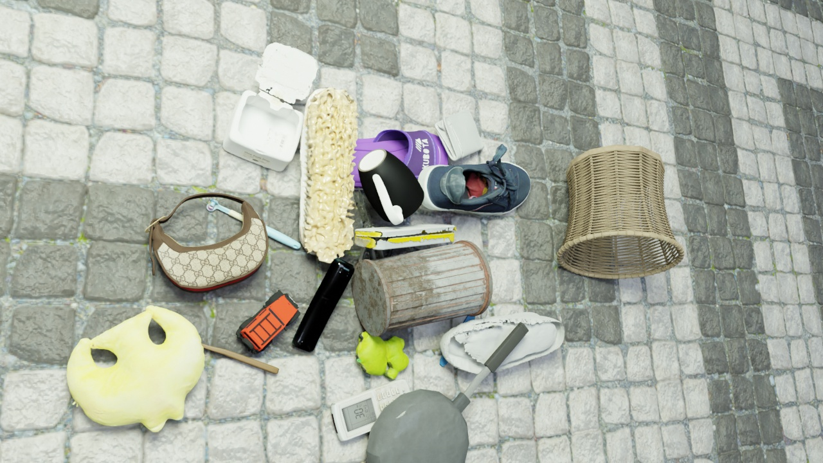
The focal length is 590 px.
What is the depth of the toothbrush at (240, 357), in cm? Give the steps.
Edges: (202, 344), (278, 371)
True size across the view: about 11.7 cm
Size in the image = sqrt((278 - 202)^2 + (371 - 344)^2) = 81 px
Distance from the camera = focal length * true size / size in the image = 590 * 11.7 / 81 = 85.2 cm
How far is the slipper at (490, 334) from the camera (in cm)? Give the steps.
Edges: (440, 350), (564, 332)
True size across the view: about 22.3 cm
Size in the image = sqrt((564 - 440)^2 + (350 - 332)^2) = 125 px
Distance from the camera = focal length * true size / size in the image = 590 * 22.3 / 125 = 105.3 cm
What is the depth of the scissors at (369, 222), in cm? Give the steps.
Edges: (356, 189), (358, 262)
True size across the view: about 11.7 cm
Size in the image = sqrt((358 - 356)^2 + (262 - 189)^2) = 73 px
Distance from the camera = focal length * true size / size in the image = 590 * 11.7 / 73 = 94.6 cm
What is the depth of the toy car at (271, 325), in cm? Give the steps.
Edges: (244, 344), (292, 300)
True size across the view: about 9.7 cm
Size in the image = sqrt((292 - 244)^2 + (344 - 300)^2) = 65 px
Distance from the camera = focal length * true size / size in the image = 590 * 9.7 / 65 = 88.0 cm
